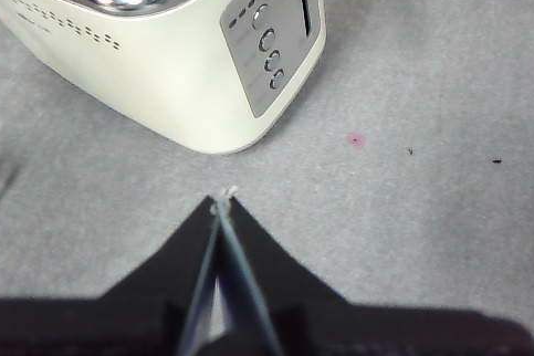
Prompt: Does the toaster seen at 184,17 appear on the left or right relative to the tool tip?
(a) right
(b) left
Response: (b) left

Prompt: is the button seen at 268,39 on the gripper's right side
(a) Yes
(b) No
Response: (a) Yes

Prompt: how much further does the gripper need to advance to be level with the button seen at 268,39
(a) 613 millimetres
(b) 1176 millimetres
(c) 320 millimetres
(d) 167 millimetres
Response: (d) 167 millimetres

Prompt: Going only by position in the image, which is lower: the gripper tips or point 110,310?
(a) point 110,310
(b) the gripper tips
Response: (a) point 110,310

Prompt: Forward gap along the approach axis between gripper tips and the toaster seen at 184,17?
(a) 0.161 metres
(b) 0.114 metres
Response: (b) 0.114 metres

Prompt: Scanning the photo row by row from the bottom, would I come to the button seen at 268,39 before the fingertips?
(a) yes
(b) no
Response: (b) no

